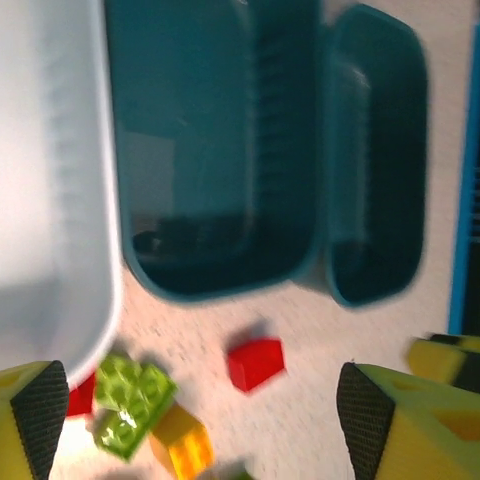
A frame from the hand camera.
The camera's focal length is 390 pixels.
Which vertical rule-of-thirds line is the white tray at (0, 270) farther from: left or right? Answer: right
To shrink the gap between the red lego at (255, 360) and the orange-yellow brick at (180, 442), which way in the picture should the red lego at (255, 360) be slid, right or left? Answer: left
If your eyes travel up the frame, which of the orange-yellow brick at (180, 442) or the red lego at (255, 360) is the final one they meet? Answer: the red lego
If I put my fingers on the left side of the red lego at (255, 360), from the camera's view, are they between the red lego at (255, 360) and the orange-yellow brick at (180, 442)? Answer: yes
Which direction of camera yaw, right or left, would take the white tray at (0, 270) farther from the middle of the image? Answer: right
